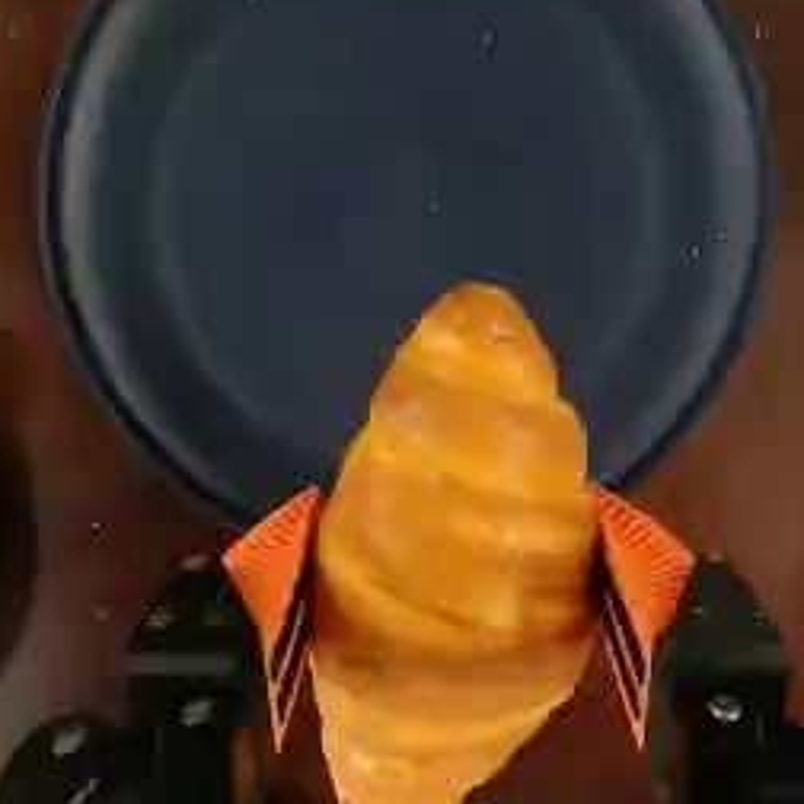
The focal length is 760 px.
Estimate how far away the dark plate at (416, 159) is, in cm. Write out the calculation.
Physical span: about 25.4 cm
Edges: (41, 192), (763, 130)
Span in the image = sqrt((763 - 41)^2 + (192 - 130)^2) = 725 px
Depth = focal length * physical span / span in the image = 760 * 25.4 / 725 = 26.6 cm
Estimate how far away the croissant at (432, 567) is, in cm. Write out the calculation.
Physical span: about 5.9 cm
Edges: (314, 567), (588, 567)
Span in the image = 588 - 314 = 274 px
Depth = focal length * physical span / span in the image = 760 * 5.9 / 274 = 16.4 cm
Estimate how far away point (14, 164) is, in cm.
28.6
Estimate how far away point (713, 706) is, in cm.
12.4
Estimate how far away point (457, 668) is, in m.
0.156
